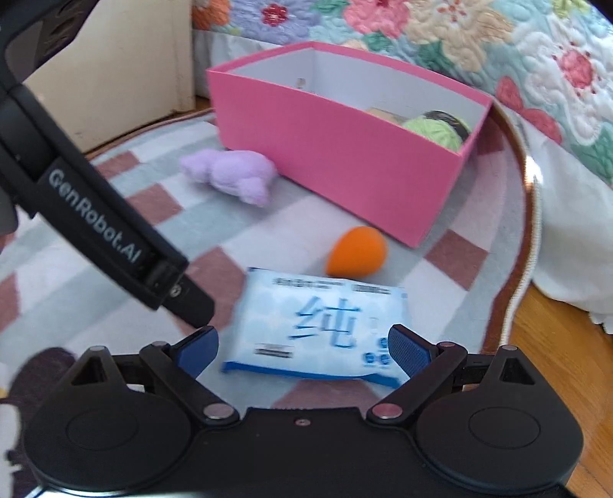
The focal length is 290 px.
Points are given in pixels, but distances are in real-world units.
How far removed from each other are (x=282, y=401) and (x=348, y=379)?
45 mm

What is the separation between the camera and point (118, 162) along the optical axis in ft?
1.077

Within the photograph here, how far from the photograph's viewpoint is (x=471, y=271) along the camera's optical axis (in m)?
0.257

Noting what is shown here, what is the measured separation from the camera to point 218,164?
0.858 ft

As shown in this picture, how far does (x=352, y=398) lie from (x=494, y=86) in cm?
36.7

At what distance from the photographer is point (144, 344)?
0.593 feet

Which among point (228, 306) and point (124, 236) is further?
point (228, 306)

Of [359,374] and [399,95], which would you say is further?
[399,95]

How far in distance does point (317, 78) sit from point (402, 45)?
0.156 meters

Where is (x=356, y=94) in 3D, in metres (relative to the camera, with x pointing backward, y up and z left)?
(-0.384, 0.264, -0.081)

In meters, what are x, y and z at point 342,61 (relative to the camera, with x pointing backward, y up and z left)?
(-0.351, 0.307, -0.058)

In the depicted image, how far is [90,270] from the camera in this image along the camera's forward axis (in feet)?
0.699

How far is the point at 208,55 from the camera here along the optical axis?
0.428 meters

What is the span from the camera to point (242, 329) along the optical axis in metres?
0.183

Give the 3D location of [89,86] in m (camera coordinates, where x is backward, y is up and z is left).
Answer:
(-0.279, 0.275, 0.331)

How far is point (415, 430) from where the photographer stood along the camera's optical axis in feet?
0.163

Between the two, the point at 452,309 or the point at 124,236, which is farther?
the point at 452,309

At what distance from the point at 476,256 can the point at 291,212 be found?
20.5cm

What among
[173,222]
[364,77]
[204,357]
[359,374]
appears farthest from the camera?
[364,77]

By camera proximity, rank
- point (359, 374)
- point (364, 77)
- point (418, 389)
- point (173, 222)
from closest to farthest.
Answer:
point (418, 389), point (359, 374), point (173, 222), point (364, 77)

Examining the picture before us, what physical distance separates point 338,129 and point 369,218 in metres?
0.093

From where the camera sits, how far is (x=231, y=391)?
0.170 meters

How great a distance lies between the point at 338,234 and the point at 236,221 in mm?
98
